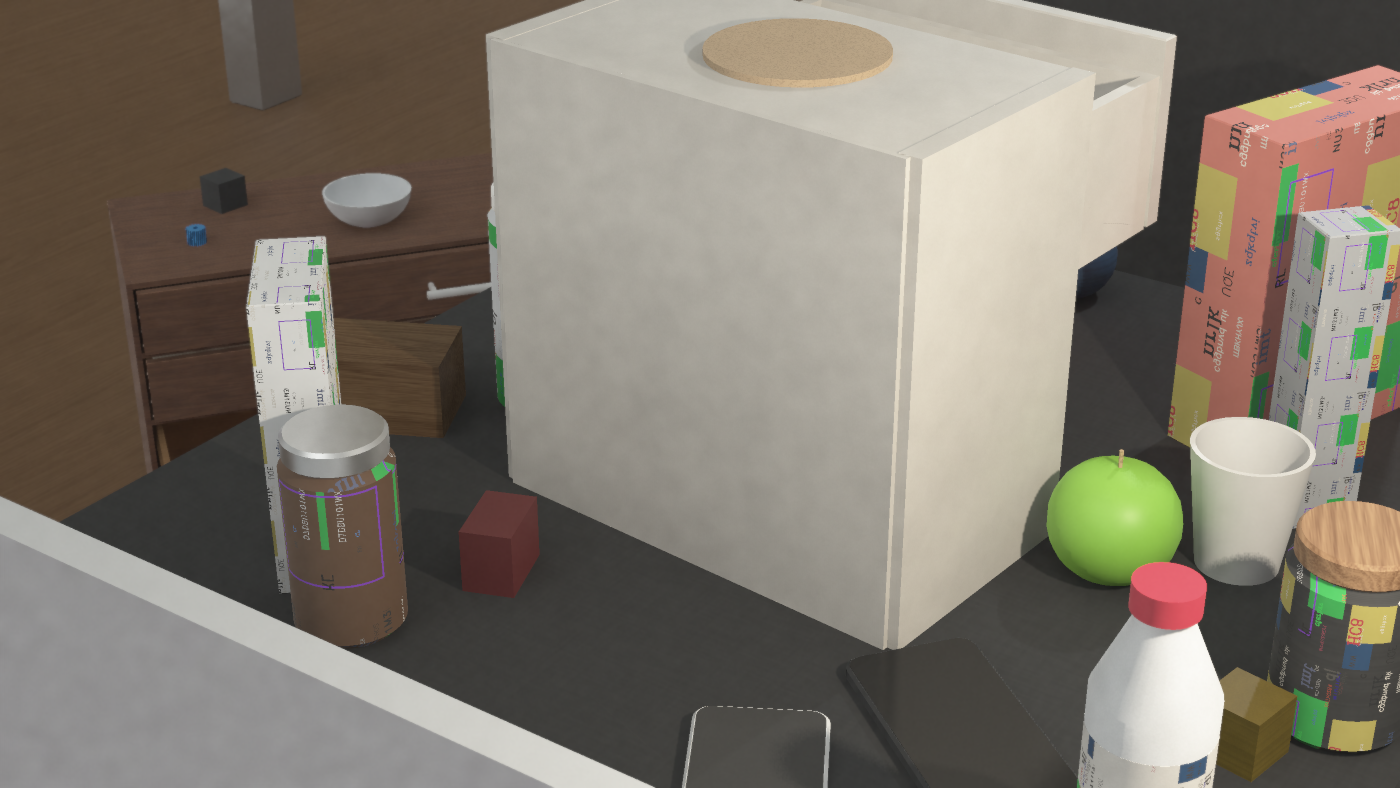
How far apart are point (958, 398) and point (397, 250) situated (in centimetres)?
169.6

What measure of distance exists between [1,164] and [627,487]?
3.385 meters

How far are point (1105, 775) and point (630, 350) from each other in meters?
0.397

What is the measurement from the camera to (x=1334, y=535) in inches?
39.57

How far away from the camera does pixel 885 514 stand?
107.6cm

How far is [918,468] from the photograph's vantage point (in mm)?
1069

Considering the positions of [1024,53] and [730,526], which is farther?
[1024,53]

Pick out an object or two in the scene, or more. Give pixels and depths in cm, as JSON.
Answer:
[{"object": "block", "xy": [499, 544], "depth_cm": 114.4}, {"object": "box", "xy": [1334, 342], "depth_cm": 116.5}]

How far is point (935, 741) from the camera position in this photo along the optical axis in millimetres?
1030

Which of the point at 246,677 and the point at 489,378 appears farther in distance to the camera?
the point at 489,378

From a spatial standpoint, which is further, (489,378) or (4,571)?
(489,378)

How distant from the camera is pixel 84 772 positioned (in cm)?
92.2

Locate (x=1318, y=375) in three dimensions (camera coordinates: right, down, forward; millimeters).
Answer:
(346, -10, 1172)

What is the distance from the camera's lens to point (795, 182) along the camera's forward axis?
40.66 inches

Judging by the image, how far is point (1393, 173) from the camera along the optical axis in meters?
1.245

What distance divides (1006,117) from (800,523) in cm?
24.4

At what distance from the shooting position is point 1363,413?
119.2 centimetres

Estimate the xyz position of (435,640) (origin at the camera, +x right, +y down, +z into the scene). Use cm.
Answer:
(-14.2, 13.2, 112.2)
